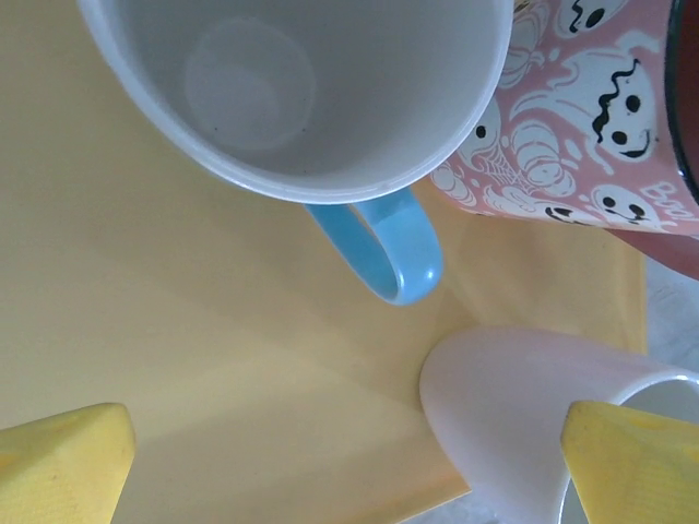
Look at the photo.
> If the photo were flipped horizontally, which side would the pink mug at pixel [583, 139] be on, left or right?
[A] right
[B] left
[B] left
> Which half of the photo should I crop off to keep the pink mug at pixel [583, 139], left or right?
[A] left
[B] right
[A] left
